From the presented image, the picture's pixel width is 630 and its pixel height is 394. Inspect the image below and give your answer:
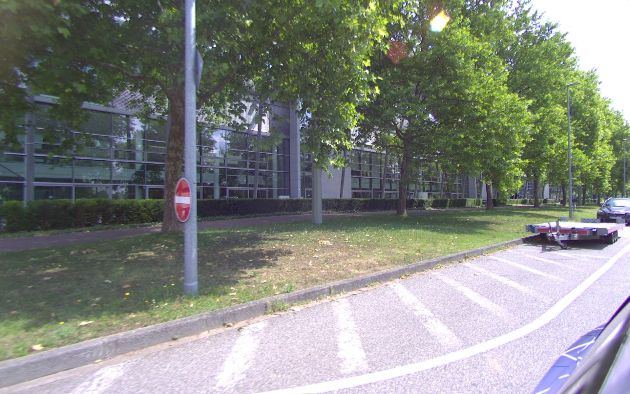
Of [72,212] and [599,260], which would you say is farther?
[72,212]

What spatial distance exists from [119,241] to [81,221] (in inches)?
314

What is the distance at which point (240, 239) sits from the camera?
10368mm

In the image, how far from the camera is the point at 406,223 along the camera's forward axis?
15280 mm

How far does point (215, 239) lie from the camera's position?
10.3 m

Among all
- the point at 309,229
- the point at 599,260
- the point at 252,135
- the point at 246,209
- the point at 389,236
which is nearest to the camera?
the point at 599,260

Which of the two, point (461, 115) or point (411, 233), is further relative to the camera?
point (461, 115)

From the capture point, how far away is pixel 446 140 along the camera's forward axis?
14.3 meters

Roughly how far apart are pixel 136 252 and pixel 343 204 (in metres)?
19.9

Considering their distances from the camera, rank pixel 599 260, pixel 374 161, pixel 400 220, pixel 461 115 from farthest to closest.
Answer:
pixel 374 161, pixel 400 220, pixel 461 115, pixel 599 260

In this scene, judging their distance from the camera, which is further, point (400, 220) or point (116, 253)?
point (400, 220)

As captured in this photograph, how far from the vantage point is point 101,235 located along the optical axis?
13624mm

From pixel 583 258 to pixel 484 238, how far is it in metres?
3.04

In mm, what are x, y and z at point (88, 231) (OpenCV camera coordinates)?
(-10384, 1730, 15236)

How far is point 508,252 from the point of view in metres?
8.97

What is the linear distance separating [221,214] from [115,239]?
28.9ft

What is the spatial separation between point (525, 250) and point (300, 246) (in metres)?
6.43

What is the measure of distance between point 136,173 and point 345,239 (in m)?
25.5

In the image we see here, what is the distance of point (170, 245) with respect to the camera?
9.20 metres

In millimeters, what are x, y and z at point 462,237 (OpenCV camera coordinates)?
(5211, 1454, 11192)

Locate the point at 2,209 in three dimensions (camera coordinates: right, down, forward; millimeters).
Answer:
(-13824, 722, 14622)

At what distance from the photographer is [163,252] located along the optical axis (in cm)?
823

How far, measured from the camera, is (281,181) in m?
40.9
